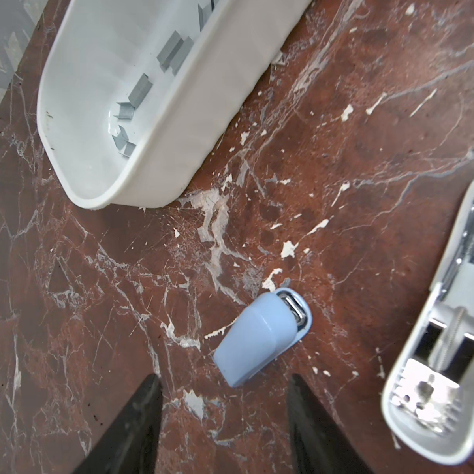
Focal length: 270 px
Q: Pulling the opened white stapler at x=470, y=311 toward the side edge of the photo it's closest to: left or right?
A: Right
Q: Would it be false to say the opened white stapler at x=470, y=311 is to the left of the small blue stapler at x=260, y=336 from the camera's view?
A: Yes
